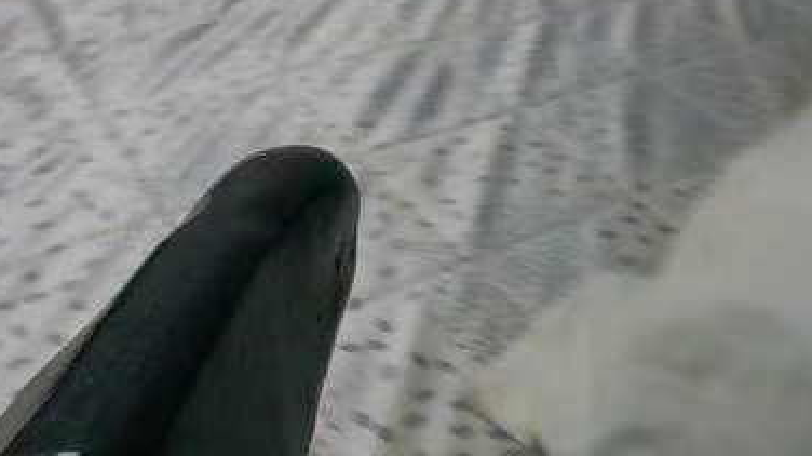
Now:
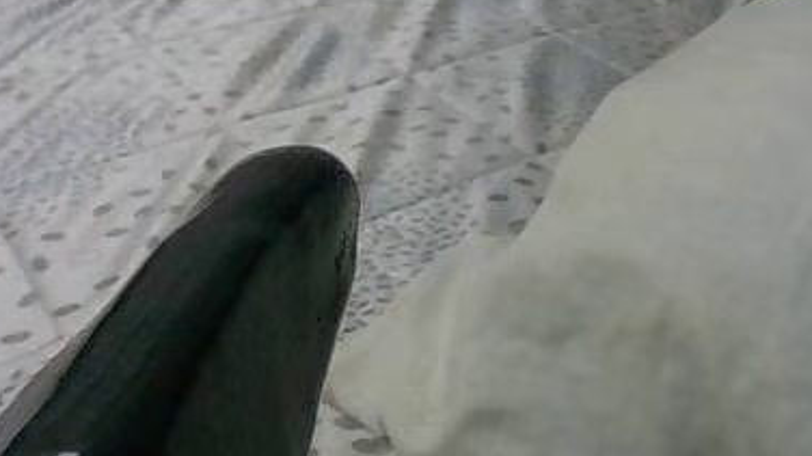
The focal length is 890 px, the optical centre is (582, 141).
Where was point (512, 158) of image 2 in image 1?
[618, 197]
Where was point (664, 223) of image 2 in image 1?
[796, 286]
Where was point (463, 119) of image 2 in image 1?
[570, 157]
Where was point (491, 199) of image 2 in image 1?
[602, 235]
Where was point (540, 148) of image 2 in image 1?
[642, 187]
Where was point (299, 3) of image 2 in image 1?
[412, 35]
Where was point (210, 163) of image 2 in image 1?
hidden
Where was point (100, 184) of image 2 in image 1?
hidden
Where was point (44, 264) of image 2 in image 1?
hidden
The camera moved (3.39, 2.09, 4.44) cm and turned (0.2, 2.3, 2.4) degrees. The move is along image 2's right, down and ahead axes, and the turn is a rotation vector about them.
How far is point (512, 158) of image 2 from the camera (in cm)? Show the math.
Same point in image 1: (618, 197)
Lens distortion: small
Corrected for the turn = (618, 197) rotated by (-0.2, -2.3, -2.4) degrees = (585, 199)
Parallax in x = 585 - 512 = 73 px
Pixels from centre = 585 - 582 = 3 px
Depth = (focal length * move right - pixels from centre * move ahead) / parallax = (890 * 3.39 - 3 * 4.44) / 73 = (3017.1 - 13.32) / 73 = 3003.78 / 73 = 41.1 cm
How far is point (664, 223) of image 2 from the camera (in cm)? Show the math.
Same point in image 1: (796, 286)
Lens distortion: small
Corrected for the turn = (796, 286) rotated by (-0.2, -2.3, -2.4) degrees = (765, 280)
Parallax in x = 765 - 664 = 101 px
Pixels from centre = 765 - 582 = 183 px
Depth = (focal length * move right - pixels from centre * move ahead) / parallax = (890 * 3.39 - 183 * 4.44) / 101 = (3017.1 - 812.52) / 101 = 2204.58 / 101 = 21.8 cm
